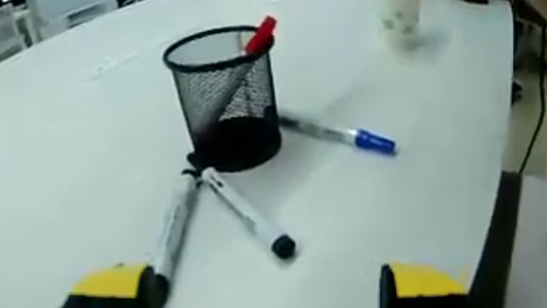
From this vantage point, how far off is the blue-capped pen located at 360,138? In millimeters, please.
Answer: 274 mm
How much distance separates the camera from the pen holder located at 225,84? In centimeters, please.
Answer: 23.7 cm
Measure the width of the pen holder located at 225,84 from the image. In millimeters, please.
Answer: 73 mm
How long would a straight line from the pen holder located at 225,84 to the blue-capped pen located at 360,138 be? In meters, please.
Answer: 0.121 m
